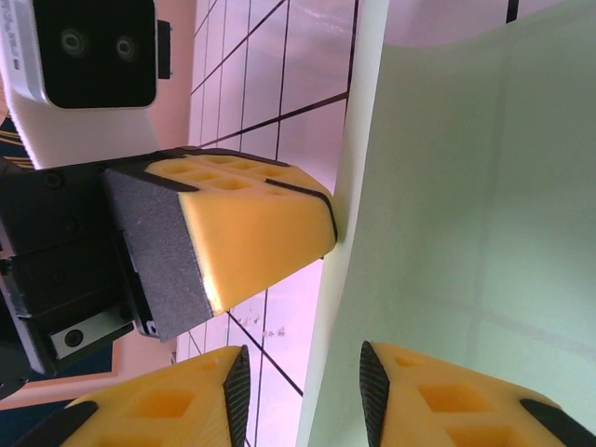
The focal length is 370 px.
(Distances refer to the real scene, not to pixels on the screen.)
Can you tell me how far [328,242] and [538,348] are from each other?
0.259ft

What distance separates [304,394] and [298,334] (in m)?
0.040

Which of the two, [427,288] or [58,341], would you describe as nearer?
[58,341]

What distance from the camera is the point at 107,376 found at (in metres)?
0.700

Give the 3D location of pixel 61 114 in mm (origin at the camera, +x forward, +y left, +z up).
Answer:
(126, 82, 39)

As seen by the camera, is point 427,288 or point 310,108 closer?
point 427,288

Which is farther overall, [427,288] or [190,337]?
[190,337]

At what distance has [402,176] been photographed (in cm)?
17.6

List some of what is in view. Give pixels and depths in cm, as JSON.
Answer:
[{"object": "sheet", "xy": [438, 205], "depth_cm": 15.6}]

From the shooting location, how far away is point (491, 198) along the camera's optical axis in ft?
0.440

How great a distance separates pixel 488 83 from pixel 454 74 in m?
0.018

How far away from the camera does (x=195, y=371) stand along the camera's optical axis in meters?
0.075

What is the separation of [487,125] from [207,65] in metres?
0.506

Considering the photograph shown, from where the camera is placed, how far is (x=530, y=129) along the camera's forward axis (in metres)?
0.122

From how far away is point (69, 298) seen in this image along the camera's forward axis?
0.122m

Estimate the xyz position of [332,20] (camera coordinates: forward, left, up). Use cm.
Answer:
(23.5, -2.3, 13.3)

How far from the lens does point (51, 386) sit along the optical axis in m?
0.646

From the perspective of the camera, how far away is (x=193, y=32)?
27.03 inches
